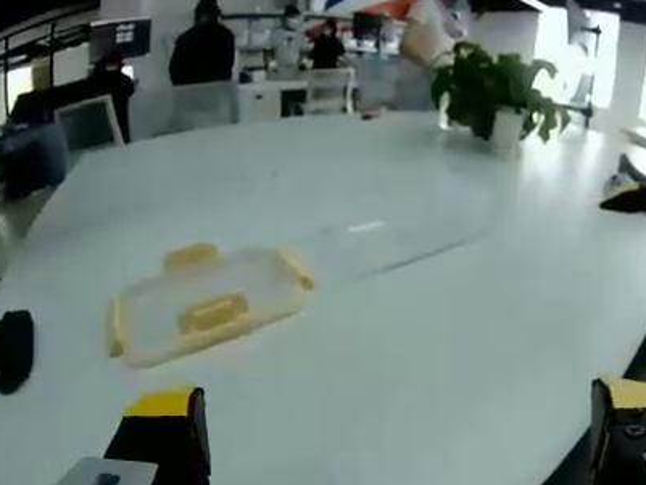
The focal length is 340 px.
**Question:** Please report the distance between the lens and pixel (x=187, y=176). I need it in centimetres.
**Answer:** Estimated at 62.7 cm.

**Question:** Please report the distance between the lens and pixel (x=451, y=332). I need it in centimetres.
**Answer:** Estimated at 26.2 cm.

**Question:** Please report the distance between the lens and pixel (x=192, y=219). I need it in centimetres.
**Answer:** Estimated at 46.1 cm.

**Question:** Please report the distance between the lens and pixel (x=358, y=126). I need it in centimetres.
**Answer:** Estimated at 101.7 cm.

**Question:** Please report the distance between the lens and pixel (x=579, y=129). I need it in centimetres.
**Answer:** Estimated at 136.9 cm.

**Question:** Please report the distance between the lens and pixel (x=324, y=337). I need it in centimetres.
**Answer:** Estimated at 26.8 cm.

